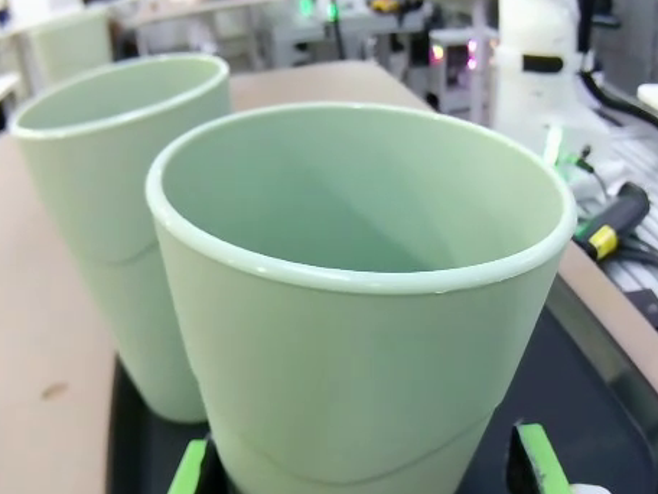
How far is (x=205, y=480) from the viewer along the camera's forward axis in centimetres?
12.0

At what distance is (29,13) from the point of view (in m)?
2.885

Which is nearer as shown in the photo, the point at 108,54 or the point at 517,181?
the point at 517,181

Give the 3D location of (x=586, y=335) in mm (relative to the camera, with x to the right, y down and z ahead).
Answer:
(142, 48, 263)

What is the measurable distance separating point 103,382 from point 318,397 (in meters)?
0.237

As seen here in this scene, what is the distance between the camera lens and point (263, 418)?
0.303 ft

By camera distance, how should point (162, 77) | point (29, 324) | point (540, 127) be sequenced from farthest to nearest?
point (540, 127), point (29, 324), point (162, 77)

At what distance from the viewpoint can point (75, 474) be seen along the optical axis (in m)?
0.223

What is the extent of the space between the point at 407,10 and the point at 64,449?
1912 millimetres

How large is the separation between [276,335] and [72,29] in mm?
496

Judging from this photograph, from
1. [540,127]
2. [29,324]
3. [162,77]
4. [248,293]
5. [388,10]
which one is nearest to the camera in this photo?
[248,293]

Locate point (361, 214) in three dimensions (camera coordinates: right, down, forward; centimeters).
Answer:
(0.8, -0.8, 13.5)

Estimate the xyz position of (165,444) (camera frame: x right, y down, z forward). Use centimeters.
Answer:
(-8.0, 9.6, 23.7)

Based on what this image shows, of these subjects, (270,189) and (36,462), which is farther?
(36,462)

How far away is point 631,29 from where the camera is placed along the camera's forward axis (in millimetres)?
2712

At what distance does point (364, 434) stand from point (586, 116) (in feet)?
2.336

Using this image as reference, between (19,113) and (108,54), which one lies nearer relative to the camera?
(19,113)

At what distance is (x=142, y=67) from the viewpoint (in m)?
0.214

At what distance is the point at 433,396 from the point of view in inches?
3.30

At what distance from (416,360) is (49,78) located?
52.5 centimetres

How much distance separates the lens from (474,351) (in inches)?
3.16

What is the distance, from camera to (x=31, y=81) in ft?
9.393

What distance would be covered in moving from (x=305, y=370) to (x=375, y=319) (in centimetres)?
1.6
